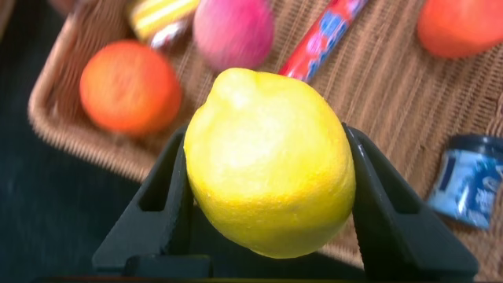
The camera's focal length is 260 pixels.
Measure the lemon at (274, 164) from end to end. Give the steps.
Physical size ≈ 7.1 cm
Edge pixels: (190, 123), (352, 203)
Apparent size = √((352 - 190)² + (203 - 123)²) = 181 px
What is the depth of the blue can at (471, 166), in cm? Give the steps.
Physical size ≈ 8.1 cm
Edge pixels: (456, 220), (480, 135)
Apparent size = √((480 - 456)² + (220 - 135)²) = 88 px
Depth = focal length · physical size / apparent size = 260 · 8.1 / 88 = 23.9 cm
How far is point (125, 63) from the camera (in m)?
0.178
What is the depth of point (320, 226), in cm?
9.3
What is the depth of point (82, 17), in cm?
18.6
